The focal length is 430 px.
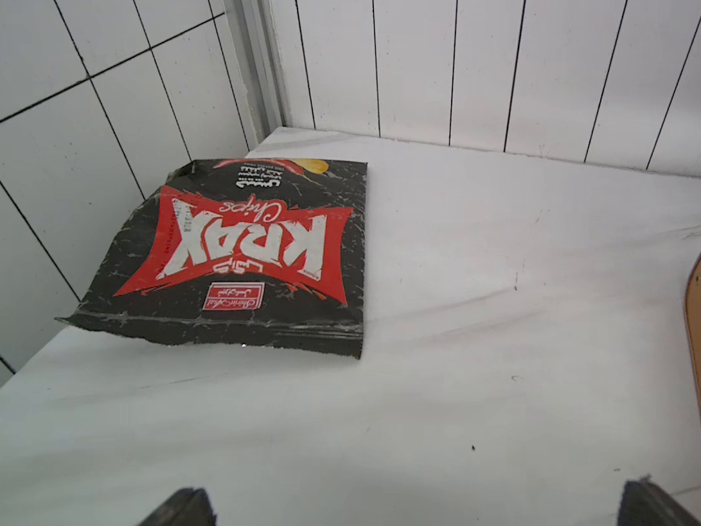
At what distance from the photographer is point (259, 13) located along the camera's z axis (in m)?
0.491

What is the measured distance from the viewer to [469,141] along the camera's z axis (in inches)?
19.24

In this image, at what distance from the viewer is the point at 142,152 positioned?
1.382 ft

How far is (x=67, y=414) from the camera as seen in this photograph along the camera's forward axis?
265 millimetres

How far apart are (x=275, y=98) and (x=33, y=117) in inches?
10.69

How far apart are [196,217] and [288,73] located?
0.856 ft

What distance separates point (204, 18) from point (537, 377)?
45.7 centimetres

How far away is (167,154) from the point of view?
0.450 metres

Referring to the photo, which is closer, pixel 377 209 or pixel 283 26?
pixel 377 209

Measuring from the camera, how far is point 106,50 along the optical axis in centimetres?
37.3

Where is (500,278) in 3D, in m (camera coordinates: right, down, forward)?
(0.111, 0.011, 0.307)

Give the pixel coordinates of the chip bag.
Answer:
(233,263)

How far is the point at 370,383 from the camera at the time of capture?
0.253m

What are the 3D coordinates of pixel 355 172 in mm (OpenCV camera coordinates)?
(8, -80, 407)

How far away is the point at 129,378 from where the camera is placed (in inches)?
10.87

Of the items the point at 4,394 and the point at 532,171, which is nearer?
the point at 4,394

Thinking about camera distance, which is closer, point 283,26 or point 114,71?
point 114,71

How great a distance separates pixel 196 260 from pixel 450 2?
33.4 cm
